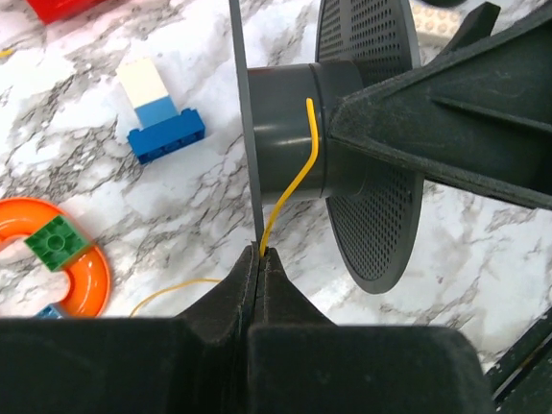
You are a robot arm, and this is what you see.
Question: From where this photo was taken, how far away is the hub @ (285, 118)?
Answer: It's roughly 7 inches from the lens.

Question: Which is nearer in depth, pixel (57, 177) or pixel (294, 98)?
Answer: It's pixel (294, 98).

Question: What depth would a depth sensor at the camera report for pixel (522, 164)?
Answer: Approximately 5 inches.

Question: What's the depth to pixel (176, 269)?
Answer: 13 inches, roughly.

Question: Give the depth of pixel (544, 98) relative to the camera.
Answer: It's about 5 inches away.

Question: Work out how far pixel (523, 228) is from the camera's viewpoint.
Answer: Around 17 inches.

